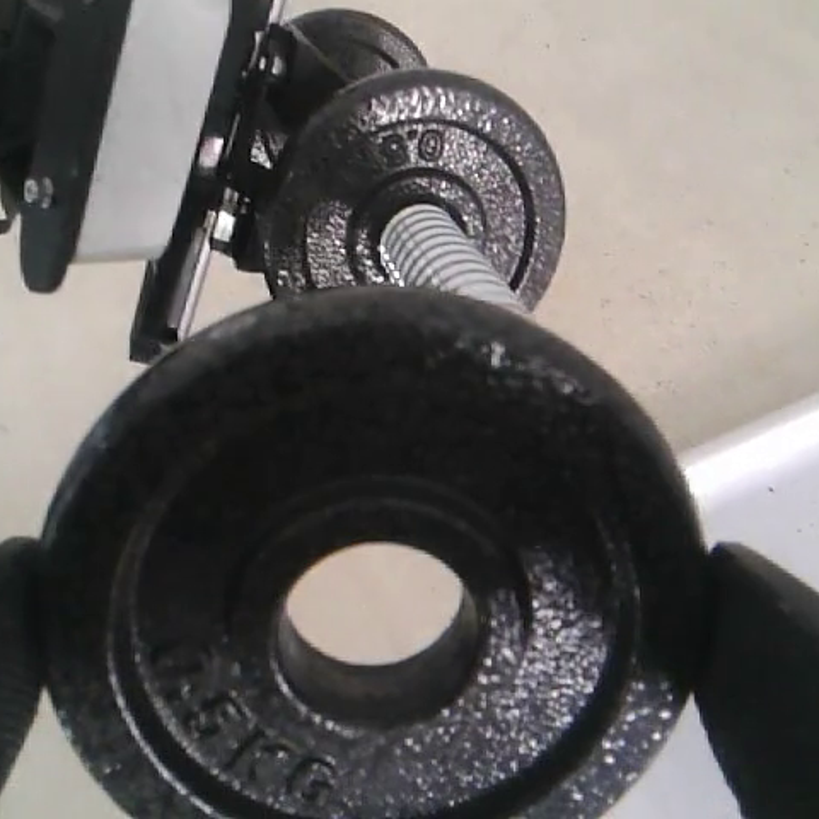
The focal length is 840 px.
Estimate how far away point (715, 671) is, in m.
0.103
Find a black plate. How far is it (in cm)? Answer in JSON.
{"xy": [522, 495], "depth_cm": 9.7}
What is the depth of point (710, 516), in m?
0.314
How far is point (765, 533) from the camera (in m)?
0.305
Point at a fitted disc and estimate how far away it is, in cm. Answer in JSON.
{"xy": [418, 164], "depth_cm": 22.4}
